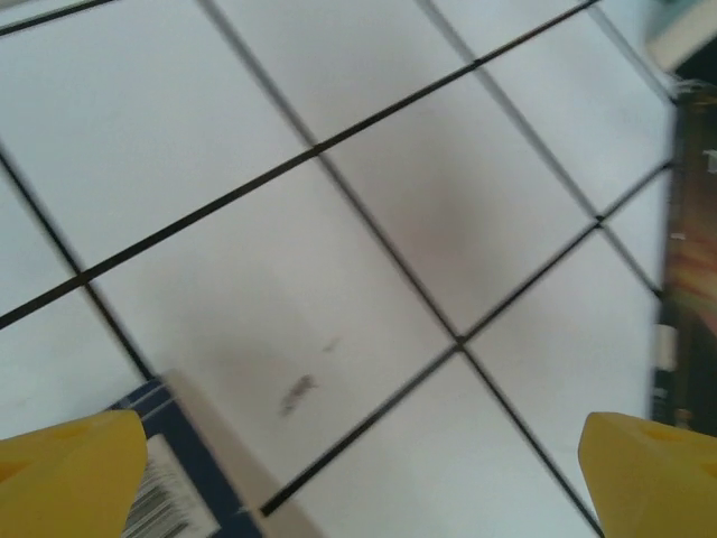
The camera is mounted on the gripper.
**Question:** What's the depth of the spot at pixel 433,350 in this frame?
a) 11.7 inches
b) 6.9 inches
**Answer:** b

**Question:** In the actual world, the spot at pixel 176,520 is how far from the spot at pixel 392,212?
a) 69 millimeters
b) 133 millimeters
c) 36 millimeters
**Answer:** b

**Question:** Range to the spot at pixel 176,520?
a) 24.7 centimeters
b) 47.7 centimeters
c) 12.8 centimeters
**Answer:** c

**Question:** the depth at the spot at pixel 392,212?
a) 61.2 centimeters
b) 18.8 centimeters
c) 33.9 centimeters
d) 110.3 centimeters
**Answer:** b

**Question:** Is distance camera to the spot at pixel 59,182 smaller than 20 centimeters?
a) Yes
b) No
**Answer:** a

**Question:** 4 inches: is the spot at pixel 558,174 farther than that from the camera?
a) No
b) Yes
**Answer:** b

